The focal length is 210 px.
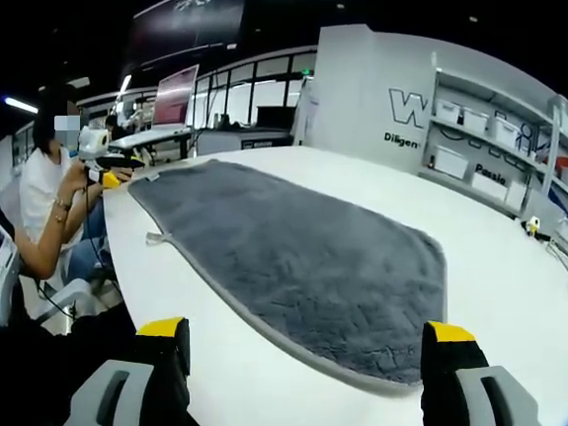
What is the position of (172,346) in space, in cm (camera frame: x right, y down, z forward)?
(-5.1, 5.8, 6.9)

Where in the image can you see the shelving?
[507, 145]

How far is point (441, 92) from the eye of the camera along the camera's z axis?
173.5cm

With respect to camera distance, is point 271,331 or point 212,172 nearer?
point 271,331

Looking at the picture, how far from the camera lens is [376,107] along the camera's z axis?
7.665 ft

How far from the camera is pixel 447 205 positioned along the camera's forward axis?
553 millimetres

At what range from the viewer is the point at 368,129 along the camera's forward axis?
2499 millimetres

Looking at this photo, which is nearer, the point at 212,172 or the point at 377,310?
the point at 377,310

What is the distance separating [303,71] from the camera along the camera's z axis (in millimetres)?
3287

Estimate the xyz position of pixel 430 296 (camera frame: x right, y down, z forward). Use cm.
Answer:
(17.5, 9.8, 19.0)

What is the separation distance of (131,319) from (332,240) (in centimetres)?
27.5

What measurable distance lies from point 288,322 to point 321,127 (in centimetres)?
299.2

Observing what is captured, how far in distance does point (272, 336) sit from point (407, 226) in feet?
1.086

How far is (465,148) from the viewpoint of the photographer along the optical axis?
1.733 m

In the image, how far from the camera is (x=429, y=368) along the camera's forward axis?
56 mm

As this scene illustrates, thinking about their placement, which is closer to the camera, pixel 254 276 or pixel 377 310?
pixel 377 310

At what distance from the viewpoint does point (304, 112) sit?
261.1 centimetres

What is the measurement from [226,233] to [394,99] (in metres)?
2.866

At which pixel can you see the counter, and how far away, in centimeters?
[368, 185], 61.0 centimeters
